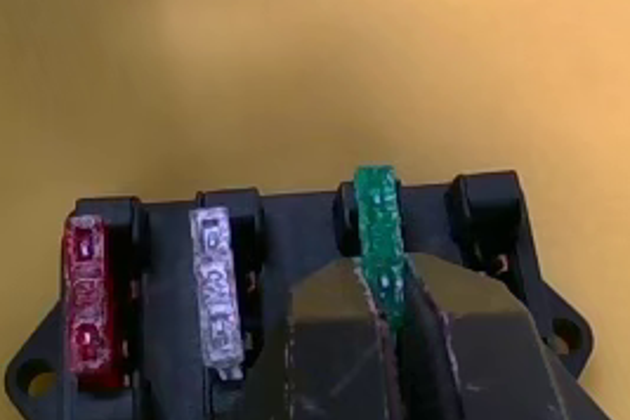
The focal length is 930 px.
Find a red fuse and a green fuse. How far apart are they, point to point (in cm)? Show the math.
Red fuse: pixel (95, 340), depth ≈ 11.8 cm
Green fuse: pixel (383, 258), depth ≈ 10.2 cm
Offset across the image ≈ 3.7 cm
Depth offset = 11.8 − 10.2 = 1.6 cm
Straight-line distance = √(offset across the image² + depth offset²) = √(3.7² + 1.6²) = 4.0 cm
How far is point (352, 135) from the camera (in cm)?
15.6
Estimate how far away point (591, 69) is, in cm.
16.1
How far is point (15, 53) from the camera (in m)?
0.163
